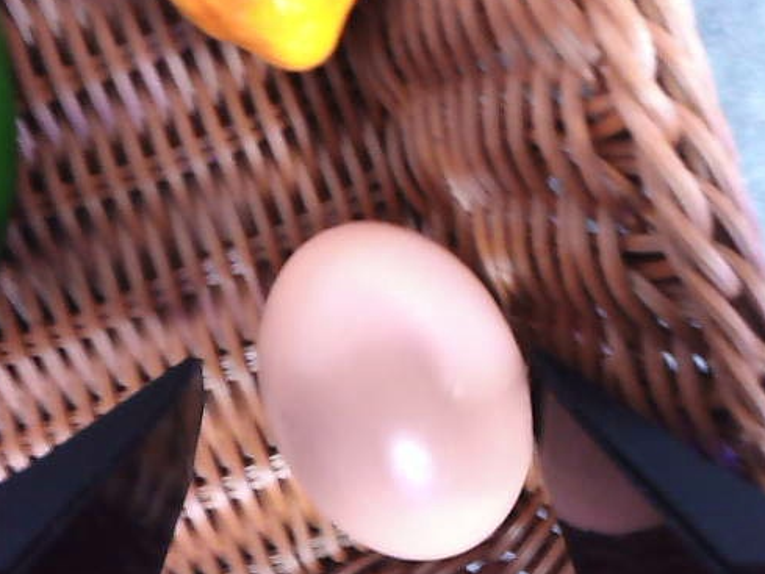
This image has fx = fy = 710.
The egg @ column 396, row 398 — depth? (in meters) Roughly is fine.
About 0.11 m.

